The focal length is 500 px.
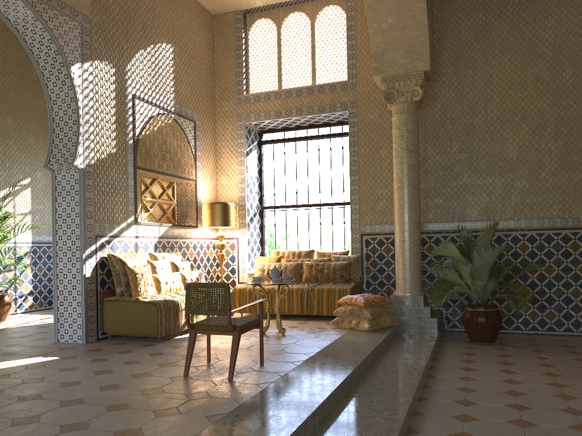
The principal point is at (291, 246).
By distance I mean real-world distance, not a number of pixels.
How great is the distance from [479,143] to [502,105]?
94cm

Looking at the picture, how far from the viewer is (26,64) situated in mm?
13996

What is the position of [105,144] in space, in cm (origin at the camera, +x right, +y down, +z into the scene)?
(-351, -192, 951)

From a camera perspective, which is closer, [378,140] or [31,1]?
[31,1]

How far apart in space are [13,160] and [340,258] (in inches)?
360

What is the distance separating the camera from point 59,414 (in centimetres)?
505

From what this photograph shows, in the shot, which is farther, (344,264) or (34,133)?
(34,133)

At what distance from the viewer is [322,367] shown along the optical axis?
22.4ft

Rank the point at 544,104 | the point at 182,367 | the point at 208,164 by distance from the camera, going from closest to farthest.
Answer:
the point at 182,367 < the point at 544,104 < the point at 208,164

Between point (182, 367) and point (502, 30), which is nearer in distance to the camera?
point (182, 367)

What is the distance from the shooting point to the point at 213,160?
44.2ft

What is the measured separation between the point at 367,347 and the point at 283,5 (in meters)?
9.52

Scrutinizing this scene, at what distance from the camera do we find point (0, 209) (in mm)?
13131

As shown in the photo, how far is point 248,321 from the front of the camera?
22.2ft

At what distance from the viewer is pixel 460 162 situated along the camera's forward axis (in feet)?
37.6

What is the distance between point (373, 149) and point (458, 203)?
2.37 metres

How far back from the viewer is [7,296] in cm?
1182

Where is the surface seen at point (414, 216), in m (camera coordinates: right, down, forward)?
(2.69, -0.64, 10.97)

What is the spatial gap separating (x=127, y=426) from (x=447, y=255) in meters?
7.77

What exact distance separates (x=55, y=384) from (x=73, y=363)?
1.23 m

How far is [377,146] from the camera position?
12.1 meters

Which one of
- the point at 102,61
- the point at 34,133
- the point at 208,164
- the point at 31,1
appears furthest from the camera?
the point at 34,133

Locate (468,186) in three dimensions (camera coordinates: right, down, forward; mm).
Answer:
(4009, -1351, 11396)
